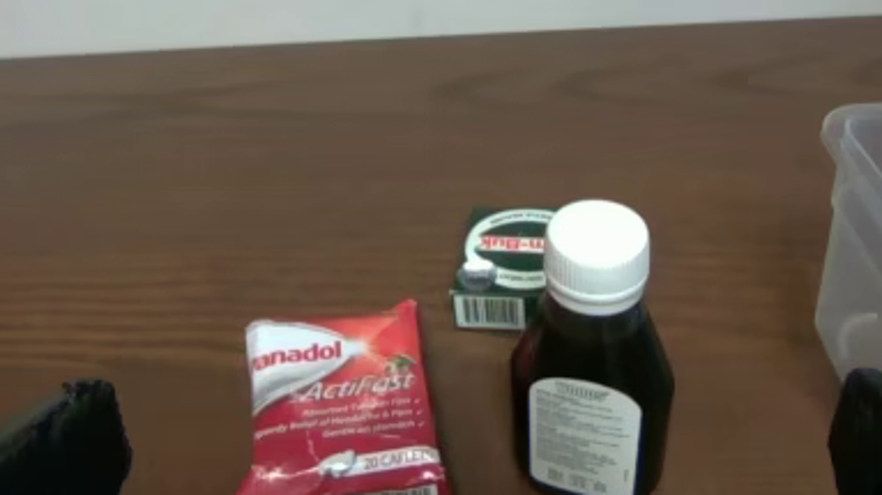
To tow the red Panadol pack over to the white cap @ column 595, row 231, which way should the robot drag it, right or left?
right
Suppose the picture is mirrored top-to-bottom. Is the red Panadol pack then to the left or right of the white cap @ column 595, row 231?
left
